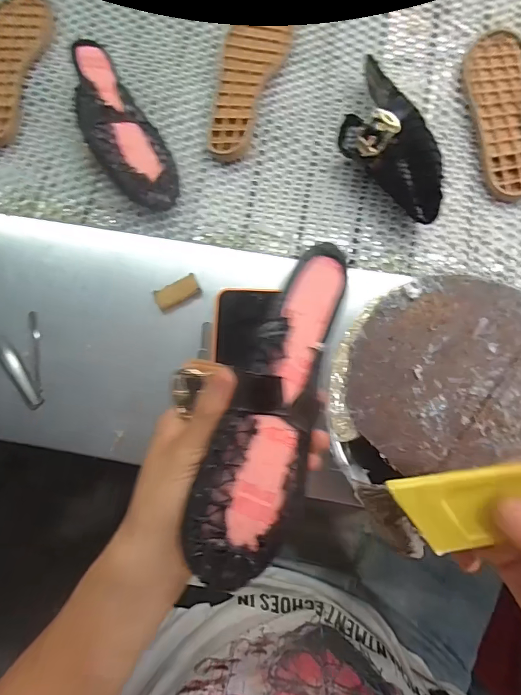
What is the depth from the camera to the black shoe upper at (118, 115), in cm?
48.3
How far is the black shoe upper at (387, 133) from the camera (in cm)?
46.4
